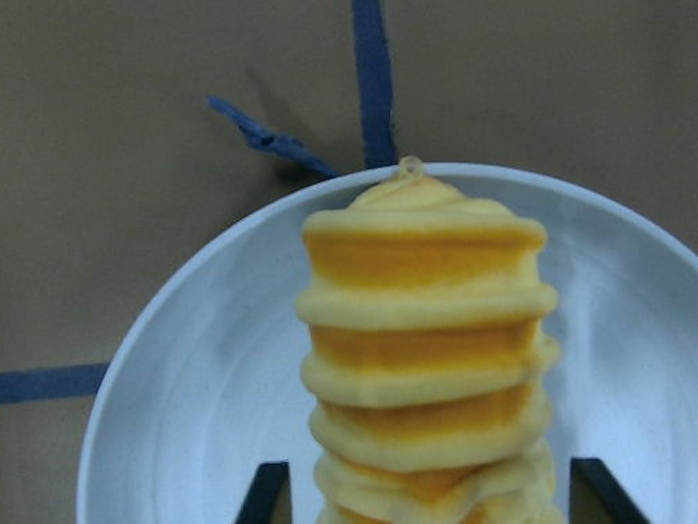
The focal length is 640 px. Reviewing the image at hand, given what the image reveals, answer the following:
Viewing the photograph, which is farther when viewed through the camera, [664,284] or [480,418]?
[664,284]

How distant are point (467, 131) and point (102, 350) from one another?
131 millimetres

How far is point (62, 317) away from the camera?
0.20 m

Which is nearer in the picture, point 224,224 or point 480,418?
point 480,418

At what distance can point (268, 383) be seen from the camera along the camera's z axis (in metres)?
0.20

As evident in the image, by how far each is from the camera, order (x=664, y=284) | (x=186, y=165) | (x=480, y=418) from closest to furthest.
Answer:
(x=480, y=418) → (x=664, y=284) → (x=186, y=165)

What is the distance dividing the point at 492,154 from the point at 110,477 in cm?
14.3

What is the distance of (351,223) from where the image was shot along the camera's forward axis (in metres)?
0.14

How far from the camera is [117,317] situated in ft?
0.66

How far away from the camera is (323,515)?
16.3 cm

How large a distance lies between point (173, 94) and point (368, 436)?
0.379 feet

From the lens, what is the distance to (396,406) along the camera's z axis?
142 mm

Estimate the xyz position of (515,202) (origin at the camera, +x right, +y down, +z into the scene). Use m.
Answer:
(0.044, -0.016, 0.167)

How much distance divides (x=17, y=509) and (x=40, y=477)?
0.046ft

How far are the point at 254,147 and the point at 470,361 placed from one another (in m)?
0.09

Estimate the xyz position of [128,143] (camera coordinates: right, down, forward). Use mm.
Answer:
(-66, -35, 195)

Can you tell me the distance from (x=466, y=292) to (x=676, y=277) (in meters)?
0.07

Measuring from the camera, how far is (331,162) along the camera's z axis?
0.19 metres

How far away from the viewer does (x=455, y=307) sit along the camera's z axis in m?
0.14

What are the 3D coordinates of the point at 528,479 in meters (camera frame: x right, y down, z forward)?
(0.043, 0.052, 0.151)

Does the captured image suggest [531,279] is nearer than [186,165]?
Yes

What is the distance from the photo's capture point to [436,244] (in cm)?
13.9

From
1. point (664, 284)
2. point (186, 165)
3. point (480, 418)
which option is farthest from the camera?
point (186, 165)
